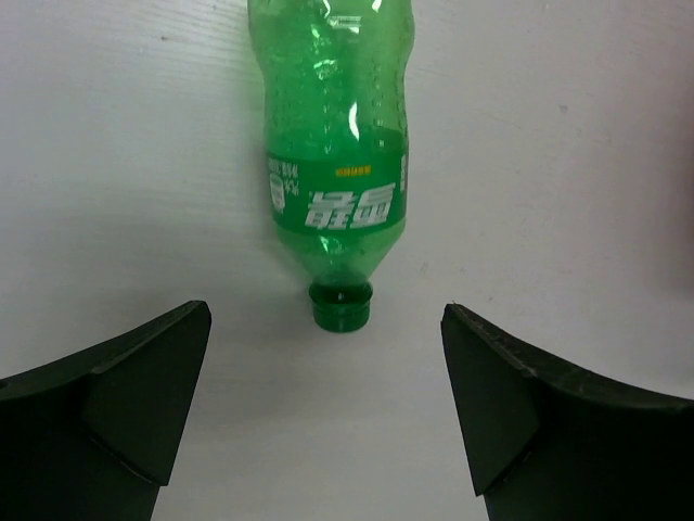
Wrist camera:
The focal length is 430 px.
checking depth order, point [133, 499] or point [316, 30] nearer the camera? Tell me briefly.
That would be point [133, 499].

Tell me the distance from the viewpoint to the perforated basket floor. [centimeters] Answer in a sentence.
No perforated basket floor in view, so I can't say.

What distance is point [235, 253] from the camera at (centimeters)? Tell me briefly.
Looks like 21.6cm.

8.8cm — is the green bottle closer than that to the camera? (yes/no)
no

